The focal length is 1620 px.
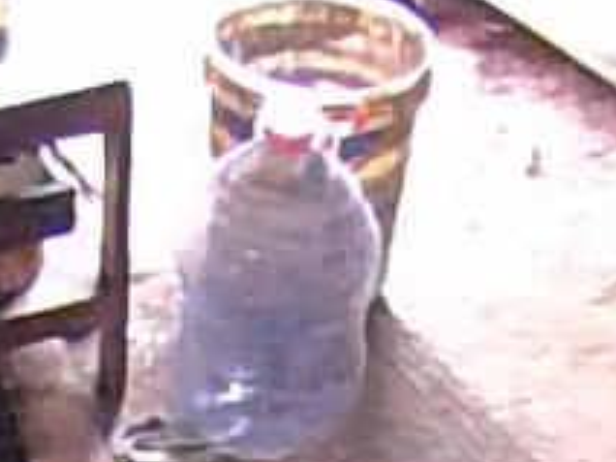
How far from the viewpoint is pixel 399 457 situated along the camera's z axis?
6.217ft

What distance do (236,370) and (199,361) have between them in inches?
2.33

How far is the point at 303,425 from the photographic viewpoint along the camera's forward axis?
191.1 cm

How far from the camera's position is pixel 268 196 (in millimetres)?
1886

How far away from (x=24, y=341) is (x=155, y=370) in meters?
0.238

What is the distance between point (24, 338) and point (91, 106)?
28.4 cm

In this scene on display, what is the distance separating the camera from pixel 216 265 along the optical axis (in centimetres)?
196.4

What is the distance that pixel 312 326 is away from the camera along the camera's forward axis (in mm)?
1877

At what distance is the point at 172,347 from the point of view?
2.041 metres

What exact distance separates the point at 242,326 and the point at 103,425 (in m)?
0.212

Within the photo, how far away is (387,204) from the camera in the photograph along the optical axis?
218.8cm

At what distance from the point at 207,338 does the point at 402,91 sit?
0.384 metres

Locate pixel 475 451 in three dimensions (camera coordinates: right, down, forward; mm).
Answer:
(197, 262, 1949)

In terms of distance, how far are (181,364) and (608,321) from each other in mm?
673

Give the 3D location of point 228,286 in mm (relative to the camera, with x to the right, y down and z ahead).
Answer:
(-97, 67, 1963)

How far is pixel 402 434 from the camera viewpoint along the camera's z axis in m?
1.928

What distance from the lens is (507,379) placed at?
2.242 m

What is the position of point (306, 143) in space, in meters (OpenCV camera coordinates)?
(-0.002, -0.099, 1.841)
